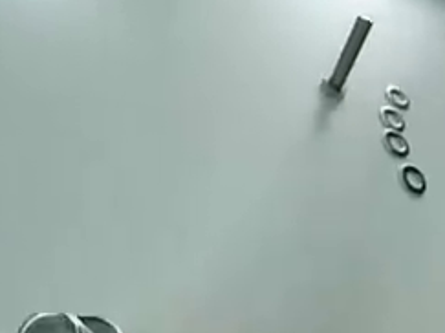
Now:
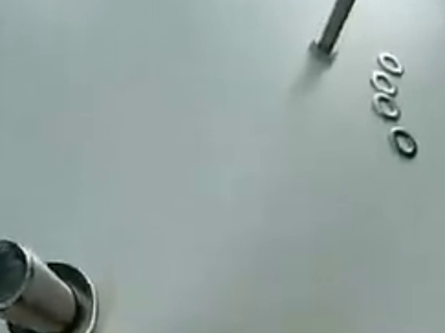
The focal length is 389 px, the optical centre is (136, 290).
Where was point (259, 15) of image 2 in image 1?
[268, 52]
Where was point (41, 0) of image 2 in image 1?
[51, 38]
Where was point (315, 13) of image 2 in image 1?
[322, 49]
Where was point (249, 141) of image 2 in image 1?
[267, 186]
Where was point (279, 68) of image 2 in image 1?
[291, 108]
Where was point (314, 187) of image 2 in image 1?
[329, 229]
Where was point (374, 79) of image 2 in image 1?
[382, 114]
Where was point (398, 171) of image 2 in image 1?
[408, 206]
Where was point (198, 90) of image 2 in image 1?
[215, 134]
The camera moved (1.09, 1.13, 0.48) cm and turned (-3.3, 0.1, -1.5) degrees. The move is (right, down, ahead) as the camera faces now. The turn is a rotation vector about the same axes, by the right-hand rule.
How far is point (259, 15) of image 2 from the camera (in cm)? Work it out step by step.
Match in image 1: (268, 52)
Lens distortion: too large to triangulate
Depth ≈ 19.1 cm
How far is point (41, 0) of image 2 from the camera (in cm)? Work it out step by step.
Match in image 1: (51, 38)
Lens distortion: too large to triangulate
Depth ≈ 20.2 cm
